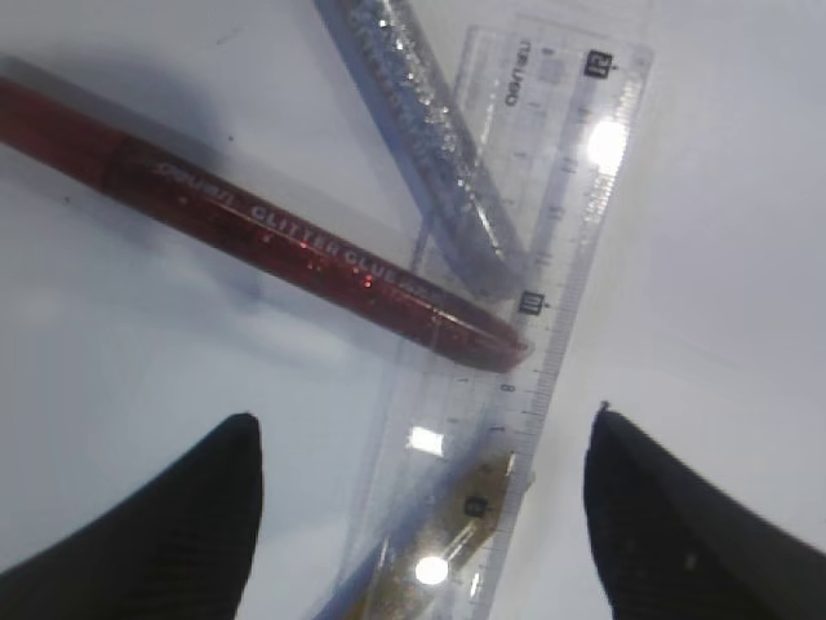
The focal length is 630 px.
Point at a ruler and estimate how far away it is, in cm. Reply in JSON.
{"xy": [549, 93], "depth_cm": 13.2}
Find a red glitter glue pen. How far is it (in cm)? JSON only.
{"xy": [119, 164], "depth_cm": 13.0}
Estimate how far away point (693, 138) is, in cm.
14.2
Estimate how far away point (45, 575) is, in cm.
6.9
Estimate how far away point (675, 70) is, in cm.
13.9
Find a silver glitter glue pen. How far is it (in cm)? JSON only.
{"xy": [377, 32], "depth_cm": 12.8}
